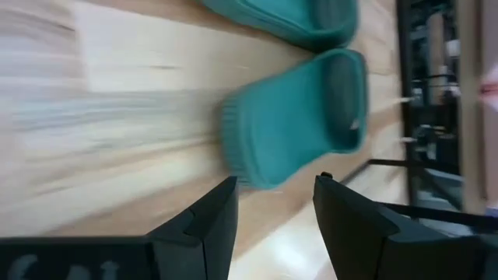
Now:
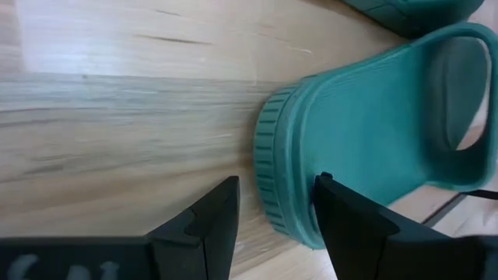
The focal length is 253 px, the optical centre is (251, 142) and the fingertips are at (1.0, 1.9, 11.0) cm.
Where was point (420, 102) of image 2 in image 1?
[321, 97]
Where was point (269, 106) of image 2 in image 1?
[227, 110]
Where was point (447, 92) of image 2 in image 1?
[342, 90]
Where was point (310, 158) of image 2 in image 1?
[256, 144]
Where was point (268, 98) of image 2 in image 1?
[223, 101]
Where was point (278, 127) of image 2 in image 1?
[236, 125]
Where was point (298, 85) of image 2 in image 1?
[242, 94]
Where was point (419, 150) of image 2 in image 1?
[324, 130]
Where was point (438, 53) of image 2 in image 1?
[332, 63]
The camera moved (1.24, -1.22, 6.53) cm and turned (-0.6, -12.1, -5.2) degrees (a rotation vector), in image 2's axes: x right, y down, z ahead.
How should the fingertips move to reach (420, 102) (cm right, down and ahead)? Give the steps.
Match in image 1: (321, 97)
Lens distortion: small
With the camera's turn undone = (321, 97) rotated by (0.6, 12.1, 5.2) degrees = (388, 100)
Disparity in x = 388 − 420 = -32 px
Pixels from centre = 388 − 251 = 137 px
Depth = (focal length × move right − pixels from centre × move ahead) ÷ disparity = (253 × 1.24 − 137 × 6.53) ÷ (-32) = (313.72 − 894.61) ÷ (-32) = -580.89 ÷ (-32) = 18.2 cm
Right of the camera = (x − centre x) × depth ÷ focal length = (420 − 251) × 18.2 ÷ 253 = 12.2 cm
Down from the camera = (y − centre y) × depth ÷ focal length = (102 − 142) × 18.2 ÷ 253 = -2.9 cm
Offset = (right, down, depth) − fingertips = (12.2, -2.9, 18.2) − (1.0, 1.9, 11.0) = (11.2, -4.8, 7.2) cm
Is that point where the fingertips would close? no
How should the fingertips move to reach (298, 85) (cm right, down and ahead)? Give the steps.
Match in image 1: (242, 94)
Lens distortion: small
With the camera's turn undone = (242, 94) rotated by (0.6, 12.1, 5.2) degrees = (301, 92)
Disparity in y = 92 − 85 = 7 px, too small to triangulate
Estimated depth ≈ 11.6 cm
Right of the camera = (x − centre x) × depth ÷ focal length = (298 − 251) × 11.6 ÷ 253 = 2.2 cm
Down from the camera = (y − centre y) × depth ÷ focal length = (85 − 142) × 11.6 ÷ 253 = -2.6 cm
Offset = (right, down, depth) − fingertips = (2.2, -2.6, 11.6) − (1.0, 1.9, 11.0) = (1.2, -4.5, 0.6) cm
Is that point where the fingertips would close? no
